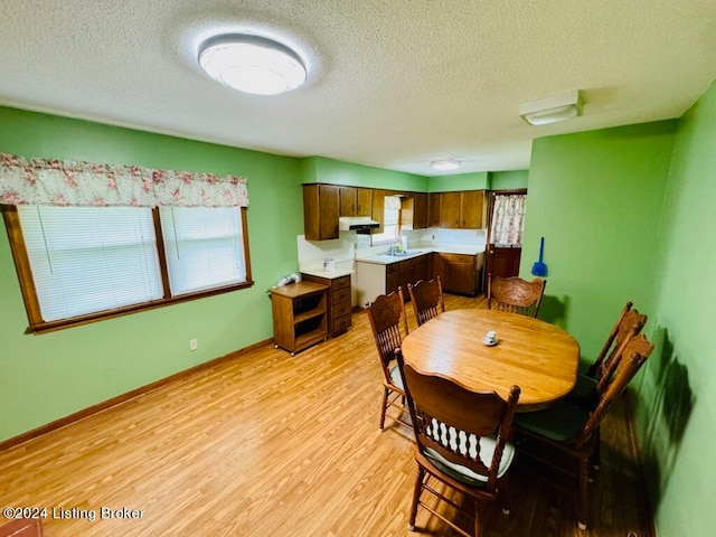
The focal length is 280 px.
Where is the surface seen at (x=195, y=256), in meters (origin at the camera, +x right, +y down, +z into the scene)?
(-1.68, -0.12, 2.89)

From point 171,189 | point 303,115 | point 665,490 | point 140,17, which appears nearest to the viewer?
point 140,17

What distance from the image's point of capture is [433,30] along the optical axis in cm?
108

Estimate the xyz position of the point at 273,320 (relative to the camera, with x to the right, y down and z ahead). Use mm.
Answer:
(-1070, 659, 3555)

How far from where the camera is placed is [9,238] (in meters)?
1.91

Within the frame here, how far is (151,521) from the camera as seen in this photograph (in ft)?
4.99

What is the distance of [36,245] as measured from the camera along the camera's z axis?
201cm

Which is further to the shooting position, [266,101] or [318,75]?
[266,101]

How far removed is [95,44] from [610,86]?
99.4 inches

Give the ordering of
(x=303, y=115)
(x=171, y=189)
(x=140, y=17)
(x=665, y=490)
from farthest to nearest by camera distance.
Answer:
(x=171, y=189)
(x=303, y=115)
(x=665, y=490)
(x=140, y=17)

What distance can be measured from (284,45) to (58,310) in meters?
2.55

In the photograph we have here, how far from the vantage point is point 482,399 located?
41.2 inches

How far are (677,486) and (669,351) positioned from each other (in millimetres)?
808

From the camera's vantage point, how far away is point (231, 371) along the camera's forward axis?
2.96 m

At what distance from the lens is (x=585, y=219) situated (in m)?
2.57

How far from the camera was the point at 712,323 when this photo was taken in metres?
1.24

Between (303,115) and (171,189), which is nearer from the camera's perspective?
(303,115)

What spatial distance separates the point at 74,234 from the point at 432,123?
2917 millimetres

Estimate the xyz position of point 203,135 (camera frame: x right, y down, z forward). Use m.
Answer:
(-1.43, -1.22, 2.59)

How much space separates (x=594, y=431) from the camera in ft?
4.81

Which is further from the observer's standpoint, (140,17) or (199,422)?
(199,422)

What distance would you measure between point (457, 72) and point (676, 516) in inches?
88.9

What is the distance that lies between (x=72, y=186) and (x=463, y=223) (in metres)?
5.45
